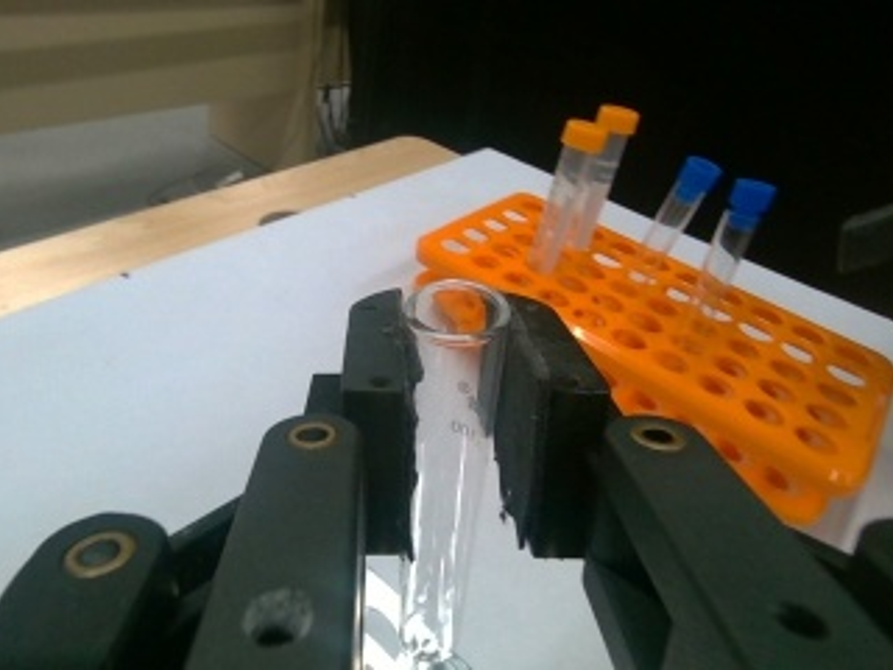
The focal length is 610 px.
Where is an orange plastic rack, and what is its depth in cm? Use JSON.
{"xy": [782, 389], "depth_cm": 29.3}
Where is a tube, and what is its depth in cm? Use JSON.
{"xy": [456, 314], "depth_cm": 10.5}
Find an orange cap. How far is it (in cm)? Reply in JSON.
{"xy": [618, 118], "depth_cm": 33.4}
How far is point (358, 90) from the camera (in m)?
1.428
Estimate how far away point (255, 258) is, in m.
0.416
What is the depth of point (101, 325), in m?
0.342
